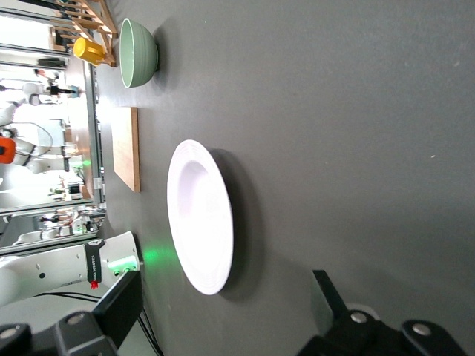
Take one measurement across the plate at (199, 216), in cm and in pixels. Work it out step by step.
Actual size: about 21.2 cm
Edges: (189, 139), (211, 294)
Size in pixels = sqrt((211 - 189)^2 + (294 - 139)^2) = 157 px
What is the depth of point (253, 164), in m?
0.337
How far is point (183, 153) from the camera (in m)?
0.430
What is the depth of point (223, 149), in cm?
39.5
